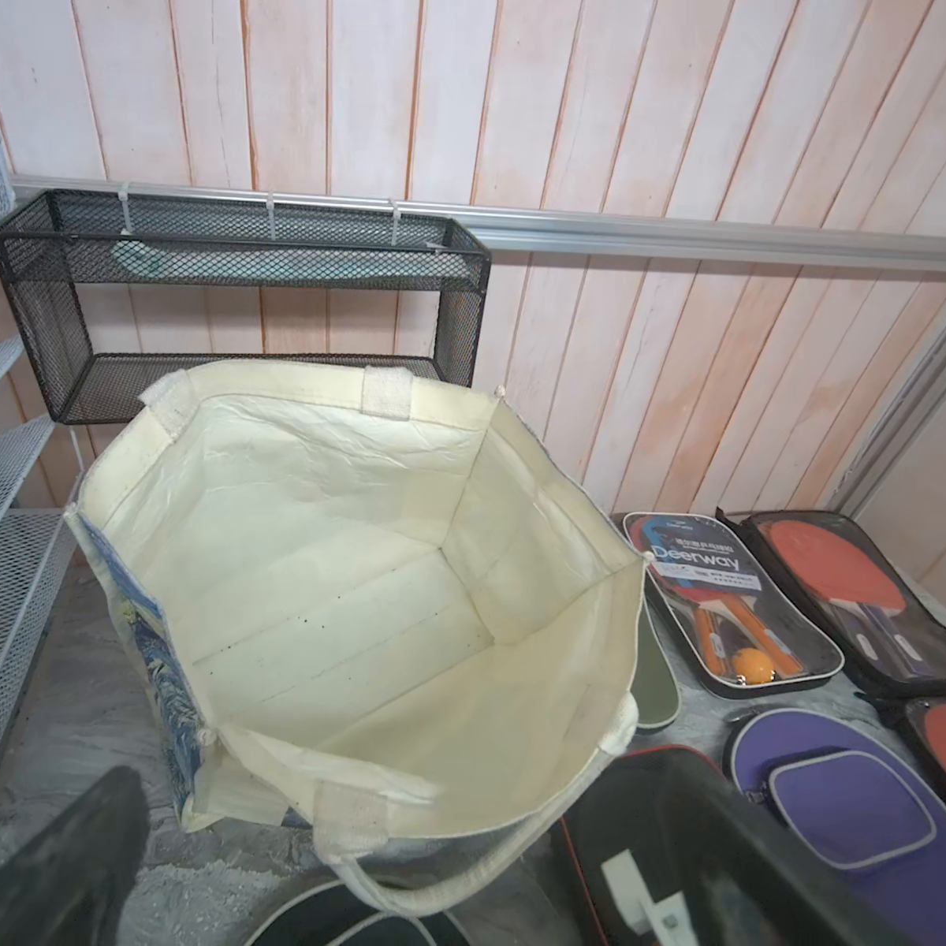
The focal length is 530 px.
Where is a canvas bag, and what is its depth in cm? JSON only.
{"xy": [369, 582], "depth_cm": 49.6}
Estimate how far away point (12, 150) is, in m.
0.416
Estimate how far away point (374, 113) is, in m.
0.457
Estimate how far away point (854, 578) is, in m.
0.658
